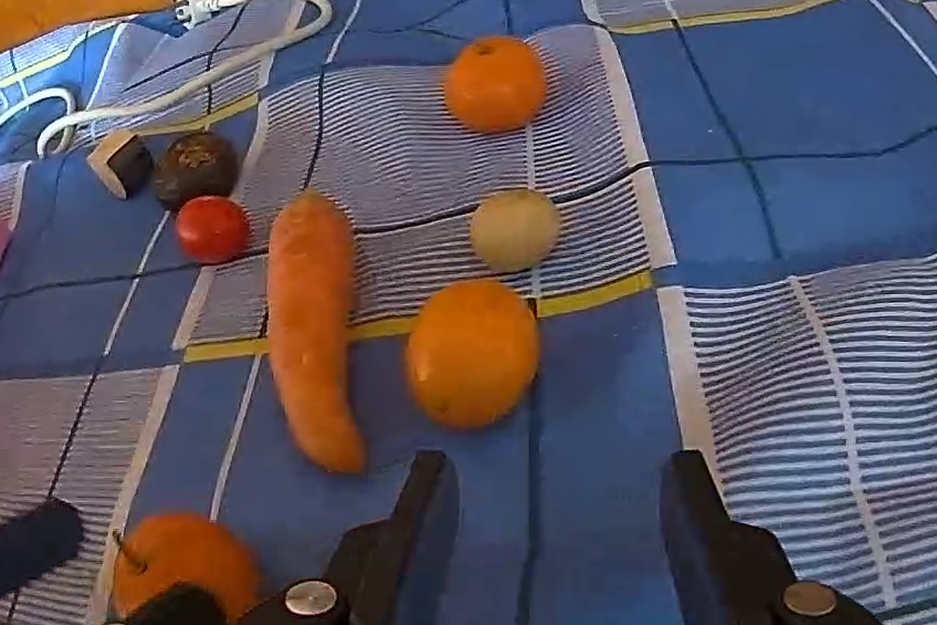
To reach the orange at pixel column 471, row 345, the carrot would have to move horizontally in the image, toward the right.
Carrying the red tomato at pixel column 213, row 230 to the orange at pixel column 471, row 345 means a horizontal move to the right in the frame.
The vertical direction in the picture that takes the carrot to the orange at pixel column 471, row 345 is down.
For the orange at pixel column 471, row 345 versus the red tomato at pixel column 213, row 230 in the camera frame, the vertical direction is down.
